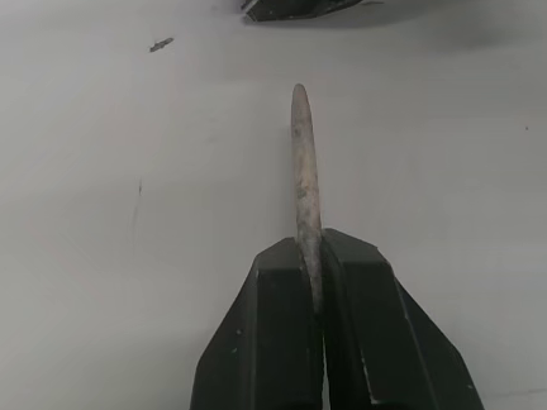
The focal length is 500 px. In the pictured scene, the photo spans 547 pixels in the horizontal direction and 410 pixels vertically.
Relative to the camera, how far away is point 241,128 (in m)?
0.124

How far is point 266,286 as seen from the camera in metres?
0.072

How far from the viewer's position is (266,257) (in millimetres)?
83

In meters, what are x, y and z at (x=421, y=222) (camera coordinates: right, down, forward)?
(0.031, 0.004, 0.107)

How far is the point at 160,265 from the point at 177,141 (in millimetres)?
33

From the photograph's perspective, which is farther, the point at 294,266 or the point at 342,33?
the point at 342,33

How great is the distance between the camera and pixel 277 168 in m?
0.116

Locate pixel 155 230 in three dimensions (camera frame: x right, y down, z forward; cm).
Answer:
(-2.7, 0.6, 11.3)

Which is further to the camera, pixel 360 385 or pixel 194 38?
pixel 194 38

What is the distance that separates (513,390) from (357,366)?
1.74 inches

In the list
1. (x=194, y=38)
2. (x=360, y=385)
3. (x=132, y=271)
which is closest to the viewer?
(x=360, y=385)

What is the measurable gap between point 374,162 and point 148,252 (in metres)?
0.055

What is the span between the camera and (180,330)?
0.100 meters

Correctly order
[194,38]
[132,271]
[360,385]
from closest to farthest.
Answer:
[360,385] < [132,271] < [194,38]

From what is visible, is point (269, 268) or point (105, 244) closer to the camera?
point (269, 268)

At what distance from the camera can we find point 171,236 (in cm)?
11.2

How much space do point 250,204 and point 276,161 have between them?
0.041 feet

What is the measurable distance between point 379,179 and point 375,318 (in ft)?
0.172

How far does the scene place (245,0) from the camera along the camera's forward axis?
5.62 inches

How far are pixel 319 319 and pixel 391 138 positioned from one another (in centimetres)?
5.4

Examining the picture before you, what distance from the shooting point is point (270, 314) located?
6.7 centimetres

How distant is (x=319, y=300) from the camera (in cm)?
8.2

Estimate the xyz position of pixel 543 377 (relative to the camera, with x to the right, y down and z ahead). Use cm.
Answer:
(4.9, 3.1, 9.0)
